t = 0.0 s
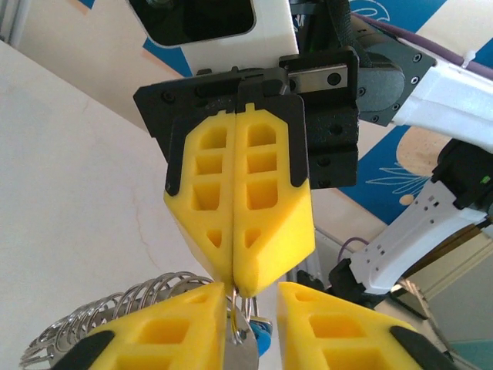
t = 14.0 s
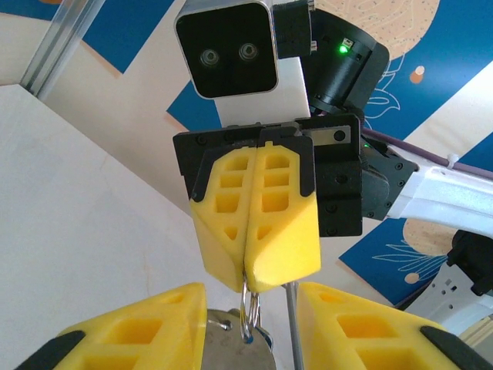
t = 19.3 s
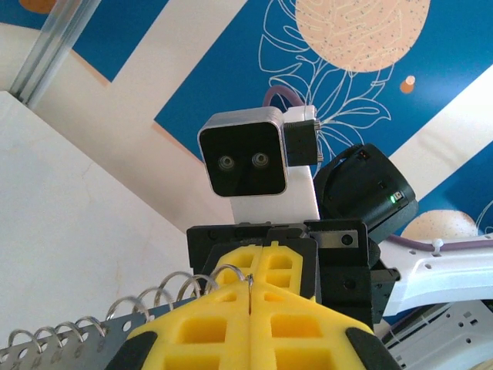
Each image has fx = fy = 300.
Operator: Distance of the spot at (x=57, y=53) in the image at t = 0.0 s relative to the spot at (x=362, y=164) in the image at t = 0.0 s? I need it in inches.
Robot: 28.7 in
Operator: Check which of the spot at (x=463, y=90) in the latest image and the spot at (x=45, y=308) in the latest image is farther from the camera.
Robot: the spot at (x=463, y=90) in the latest image
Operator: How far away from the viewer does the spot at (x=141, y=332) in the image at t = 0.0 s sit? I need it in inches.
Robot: 2.6 in
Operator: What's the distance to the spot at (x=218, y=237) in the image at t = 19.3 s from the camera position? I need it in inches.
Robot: 6.7 in
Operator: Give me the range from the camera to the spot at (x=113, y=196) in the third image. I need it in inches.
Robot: 22.6 in
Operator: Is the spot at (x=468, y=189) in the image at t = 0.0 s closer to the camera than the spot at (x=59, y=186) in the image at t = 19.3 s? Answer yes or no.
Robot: yes
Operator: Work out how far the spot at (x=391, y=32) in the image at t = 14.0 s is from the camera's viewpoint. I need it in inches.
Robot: 22.6 in
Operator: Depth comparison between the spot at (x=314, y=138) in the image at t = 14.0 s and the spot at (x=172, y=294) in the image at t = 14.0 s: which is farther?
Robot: the spot at (x=314, y=138) in the image at t = 14.0 s
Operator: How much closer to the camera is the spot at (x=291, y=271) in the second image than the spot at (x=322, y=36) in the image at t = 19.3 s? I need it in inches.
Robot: 18.1 in
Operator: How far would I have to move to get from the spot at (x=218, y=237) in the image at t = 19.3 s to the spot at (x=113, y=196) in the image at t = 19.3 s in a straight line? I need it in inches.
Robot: 18.4 in
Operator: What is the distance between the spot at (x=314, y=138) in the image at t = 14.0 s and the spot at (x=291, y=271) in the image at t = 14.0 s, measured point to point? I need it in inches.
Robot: 3.2 in
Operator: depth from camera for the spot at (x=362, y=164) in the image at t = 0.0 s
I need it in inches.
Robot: 29.4 in
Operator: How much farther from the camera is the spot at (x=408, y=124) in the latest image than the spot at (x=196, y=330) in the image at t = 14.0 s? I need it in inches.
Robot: 20.9 in
